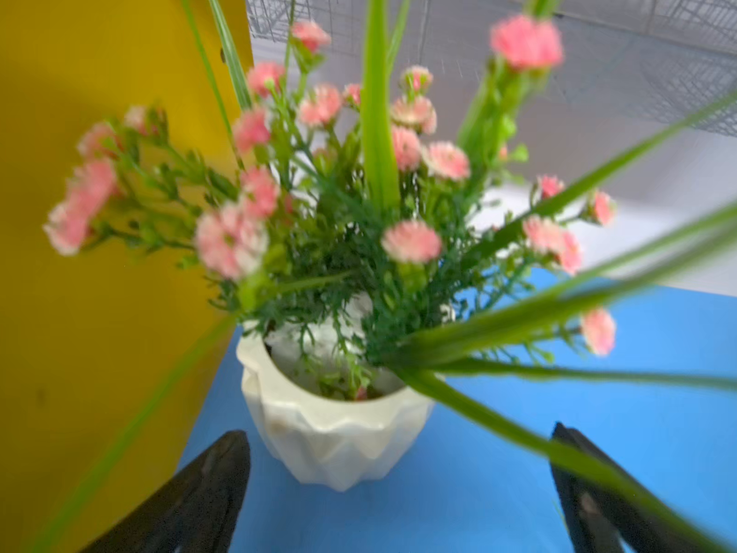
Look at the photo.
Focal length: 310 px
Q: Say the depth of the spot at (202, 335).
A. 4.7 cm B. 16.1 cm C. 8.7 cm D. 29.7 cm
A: B
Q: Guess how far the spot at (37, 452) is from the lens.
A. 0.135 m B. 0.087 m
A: B
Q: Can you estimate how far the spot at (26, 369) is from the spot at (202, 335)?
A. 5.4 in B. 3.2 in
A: B
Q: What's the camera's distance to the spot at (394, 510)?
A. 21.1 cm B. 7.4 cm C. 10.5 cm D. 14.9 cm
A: D
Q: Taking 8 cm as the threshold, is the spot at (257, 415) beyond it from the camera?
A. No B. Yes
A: B
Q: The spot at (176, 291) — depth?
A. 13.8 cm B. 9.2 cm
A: A
